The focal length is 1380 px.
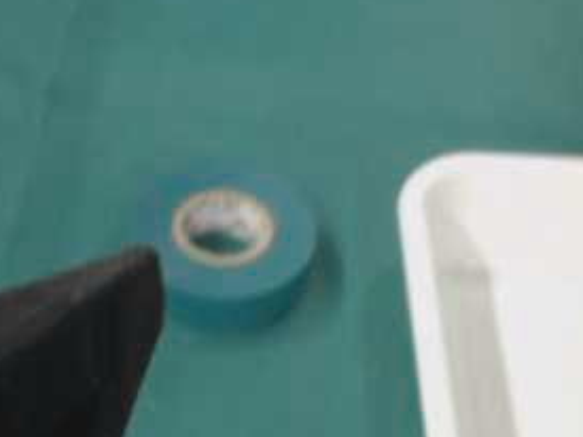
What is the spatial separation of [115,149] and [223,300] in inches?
4.05

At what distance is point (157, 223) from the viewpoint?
0.505m

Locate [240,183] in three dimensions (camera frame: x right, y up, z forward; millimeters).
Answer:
(-19, 13, 525)

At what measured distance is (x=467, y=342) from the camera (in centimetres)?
50.0

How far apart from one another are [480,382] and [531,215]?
0.070 meters

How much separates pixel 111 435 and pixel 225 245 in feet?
1.233

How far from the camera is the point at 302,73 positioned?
60.0 centimetres

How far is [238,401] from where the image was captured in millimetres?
474

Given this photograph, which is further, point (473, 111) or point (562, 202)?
point (473, 111)

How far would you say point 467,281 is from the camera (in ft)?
1.706

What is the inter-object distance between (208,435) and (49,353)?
347 mm

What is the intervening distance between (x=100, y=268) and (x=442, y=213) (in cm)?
37.2

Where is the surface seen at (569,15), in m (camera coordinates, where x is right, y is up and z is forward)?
(0.133, 0.097, 0.650)

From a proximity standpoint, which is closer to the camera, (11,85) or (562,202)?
(562,202)

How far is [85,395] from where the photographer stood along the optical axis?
0.133m

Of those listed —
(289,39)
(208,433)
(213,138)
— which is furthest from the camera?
(289,39)

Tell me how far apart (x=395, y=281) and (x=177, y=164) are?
3.98 inches

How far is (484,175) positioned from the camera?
50.7 centimetres

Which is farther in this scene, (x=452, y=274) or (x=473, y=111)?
(x=473, y=111)

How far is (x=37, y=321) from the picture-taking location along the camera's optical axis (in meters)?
0.122

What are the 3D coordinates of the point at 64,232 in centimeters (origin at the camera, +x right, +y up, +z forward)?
(-8.4, -0.5, 52.1)

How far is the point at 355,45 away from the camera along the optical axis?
61.8cm

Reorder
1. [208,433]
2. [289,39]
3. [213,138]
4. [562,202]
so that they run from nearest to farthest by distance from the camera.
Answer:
[208,433] → [562,202] → [213,138] → [289,39]
